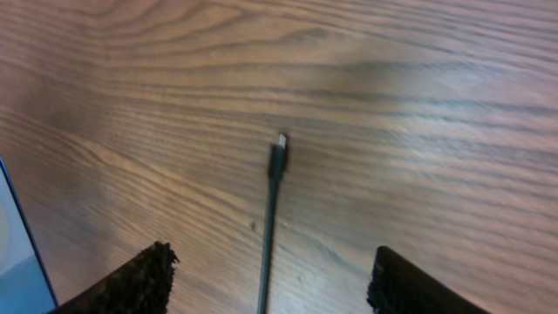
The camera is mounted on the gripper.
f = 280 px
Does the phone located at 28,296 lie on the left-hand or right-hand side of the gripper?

left

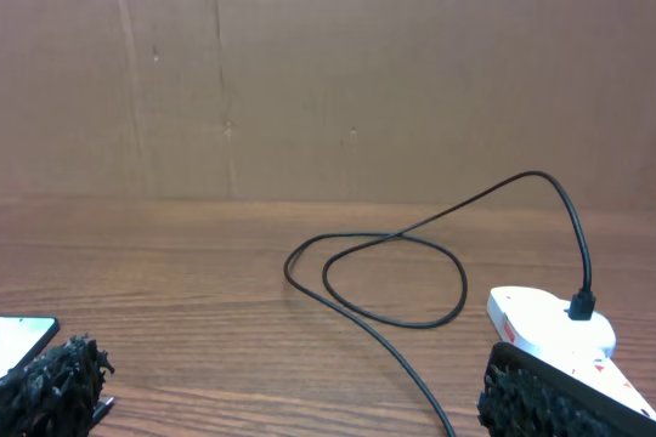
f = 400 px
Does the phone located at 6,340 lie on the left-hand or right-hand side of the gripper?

left

